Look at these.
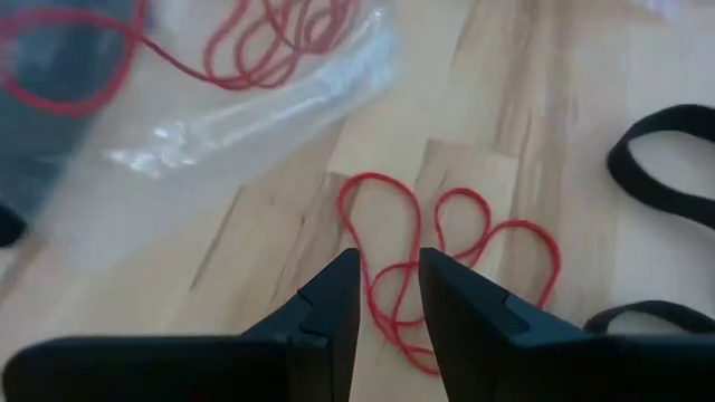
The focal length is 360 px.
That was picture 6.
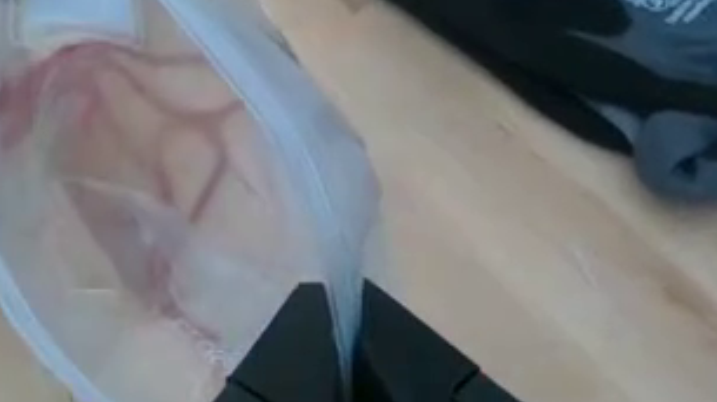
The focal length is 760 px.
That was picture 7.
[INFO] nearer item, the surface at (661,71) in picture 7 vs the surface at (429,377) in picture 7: The surface at (429,377) in picture 7.
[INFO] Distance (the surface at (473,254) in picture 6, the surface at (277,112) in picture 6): 12.4 centimeters.
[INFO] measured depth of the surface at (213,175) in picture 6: 18.3 centimeters.
